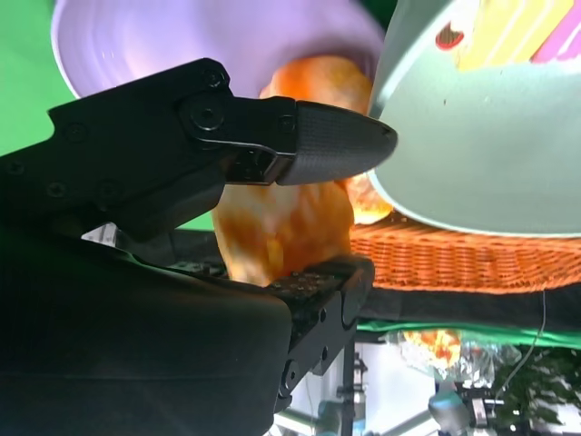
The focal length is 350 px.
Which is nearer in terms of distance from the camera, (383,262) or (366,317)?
(383,262)

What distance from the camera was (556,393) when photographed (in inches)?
129.39

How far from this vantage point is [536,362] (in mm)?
3350

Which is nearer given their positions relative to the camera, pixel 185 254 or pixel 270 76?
pixel 270 76

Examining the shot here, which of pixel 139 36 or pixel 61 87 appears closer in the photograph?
pixel 139 36

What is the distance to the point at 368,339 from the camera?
108.2 cm

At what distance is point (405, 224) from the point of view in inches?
9.57

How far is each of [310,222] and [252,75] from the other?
12.0 cm

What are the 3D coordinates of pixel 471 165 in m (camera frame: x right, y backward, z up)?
(0.098, -0.197, 0.029)

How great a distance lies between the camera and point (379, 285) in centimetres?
40.8

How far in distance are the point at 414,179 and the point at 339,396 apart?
70.6cm

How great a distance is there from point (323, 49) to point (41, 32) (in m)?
0.156

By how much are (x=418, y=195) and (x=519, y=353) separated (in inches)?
36.23

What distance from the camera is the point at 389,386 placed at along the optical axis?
5.413ft

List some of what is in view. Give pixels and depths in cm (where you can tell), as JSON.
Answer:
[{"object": "bread", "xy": [290, 219]}, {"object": "plate", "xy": [182, 37], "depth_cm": 18.7}]

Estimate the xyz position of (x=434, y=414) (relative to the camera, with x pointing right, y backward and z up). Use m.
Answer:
(0.529, -1.337, -0.756)

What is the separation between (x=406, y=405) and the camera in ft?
5.337

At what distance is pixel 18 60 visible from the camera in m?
0.215
